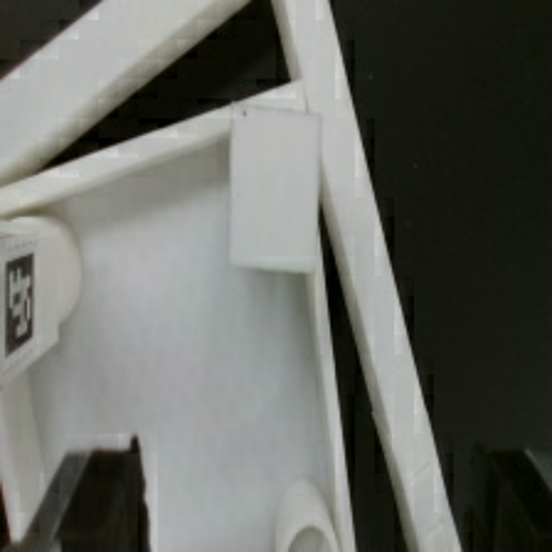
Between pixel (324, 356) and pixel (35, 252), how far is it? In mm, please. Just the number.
137
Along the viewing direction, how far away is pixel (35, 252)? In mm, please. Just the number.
171
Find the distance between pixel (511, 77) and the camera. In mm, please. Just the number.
231
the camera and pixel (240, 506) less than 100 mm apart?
No.
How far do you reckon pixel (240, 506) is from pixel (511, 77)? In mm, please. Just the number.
214
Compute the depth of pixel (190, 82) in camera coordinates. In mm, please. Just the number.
210
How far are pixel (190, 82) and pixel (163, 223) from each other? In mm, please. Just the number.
45
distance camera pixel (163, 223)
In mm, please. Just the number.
213
